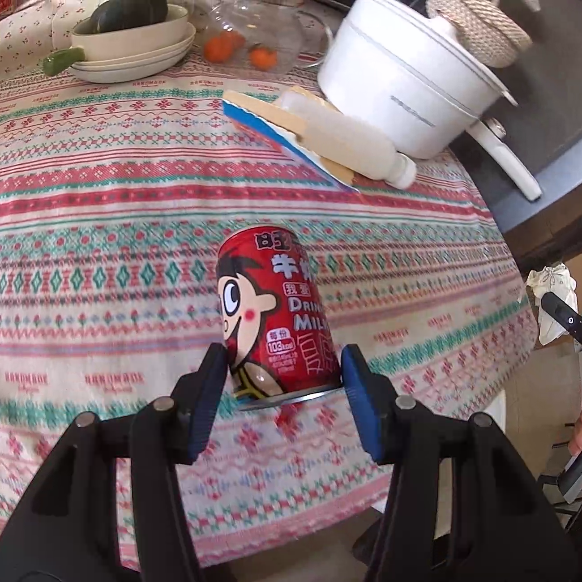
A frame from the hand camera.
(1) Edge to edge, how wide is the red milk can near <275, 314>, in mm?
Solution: 42 millimetres.
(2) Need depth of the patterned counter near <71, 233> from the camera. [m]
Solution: 0.151 metres.
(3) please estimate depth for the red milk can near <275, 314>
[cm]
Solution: 10.2 centimetres.
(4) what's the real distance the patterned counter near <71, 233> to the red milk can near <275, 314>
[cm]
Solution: 16.3 centimetres.
